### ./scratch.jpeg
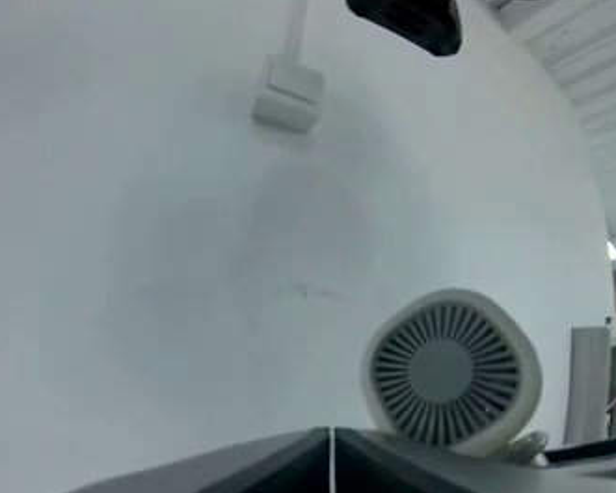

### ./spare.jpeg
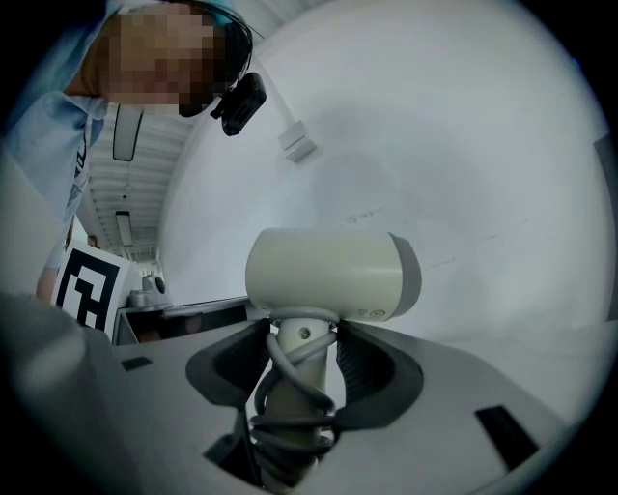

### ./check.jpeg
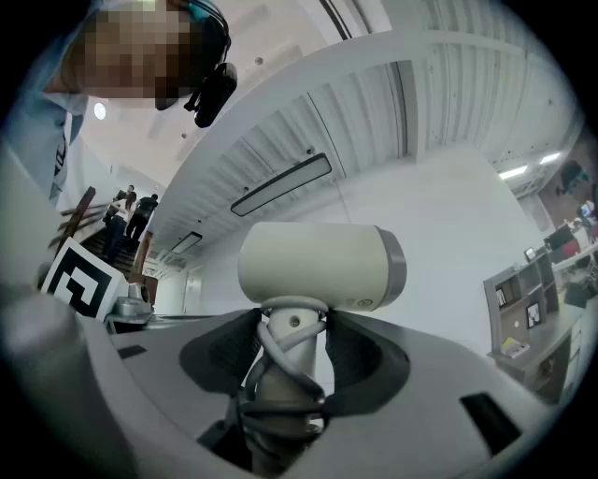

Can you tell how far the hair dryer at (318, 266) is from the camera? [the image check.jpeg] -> From the lens, the hair dryer at (318, 266) is about 0.08 meters away.
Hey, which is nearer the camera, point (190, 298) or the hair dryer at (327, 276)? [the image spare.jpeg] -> In the comparison between point (190, 298) and the hair dryer at (327, 276), the closer to the camera is the hair dryer at (327, 276).
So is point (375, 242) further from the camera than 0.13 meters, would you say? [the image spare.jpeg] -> no
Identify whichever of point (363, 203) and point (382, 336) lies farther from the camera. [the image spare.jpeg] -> Between point (363, 203) and point (382, 336), the one lying at greater depth is point (363, 203).
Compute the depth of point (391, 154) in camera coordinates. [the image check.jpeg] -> The image puts point (391, 154) at a depth of 1.38 meters.
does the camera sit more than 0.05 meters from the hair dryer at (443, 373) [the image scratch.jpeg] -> yes
